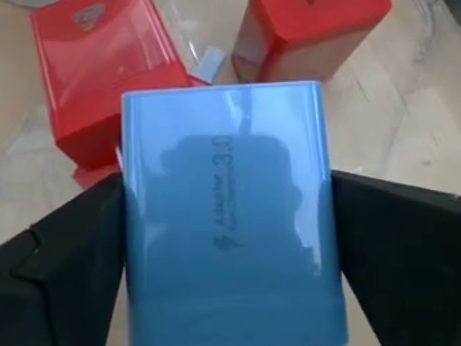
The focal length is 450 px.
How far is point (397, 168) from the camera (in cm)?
19.8
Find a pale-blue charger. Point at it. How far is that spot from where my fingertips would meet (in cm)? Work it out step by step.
Where the fingertips would meet: pixel (231, 194), depth ≈ 10.9 cm
Pale-blue charger: pixel (230, 208), depth ≈ 9.3 cm
Ahead = object depth - fingertip depth = 9.3 - 10.9 = -1.6 cm
Right of the fingertips ≈ -0.2 cm
Down from the fingertips ≈ 0.0 cm
Straight-line distance = sqrt(ahead^2 + right^2 + down^2) = sqrt((-1.6)^2 + (-0.2)^2 + 0.0^2) = 1.6 cm
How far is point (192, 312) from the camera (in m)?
0.090
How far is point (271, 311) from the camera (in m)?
0.089
